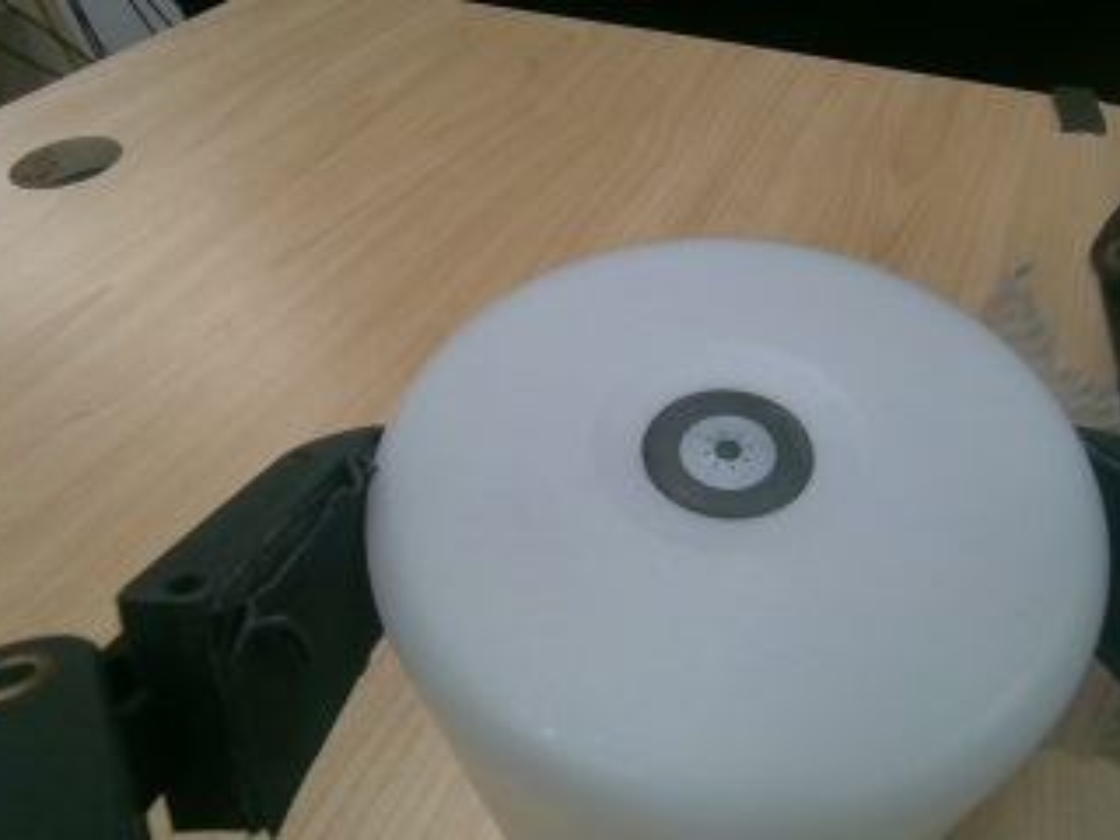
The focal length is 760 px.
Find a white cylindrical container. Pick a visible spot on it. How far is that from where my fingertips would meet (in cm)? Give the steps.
Where the fingertips would meet: pixel (702, 470), depth: about 11.4 cm
White cylindrical container: pixel (736, 530), depth: about 7.1 cm
Forward = object depth - fingertip depth = 7.1 - 11.4 = -4.3 cm
Right of the fingertips: about 0.0 cm
Down from the fingertips: about 0.3 cm
Distance = sqrt(forward^2 + right^2 + down^2) = sqrt((-4.3)^2 + 0.0^2 + 0.3^2) = 4.3 cm
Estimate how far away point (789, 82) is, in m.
0.411
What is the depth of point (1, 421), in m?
0.255
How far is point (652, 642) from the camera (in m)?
0.063
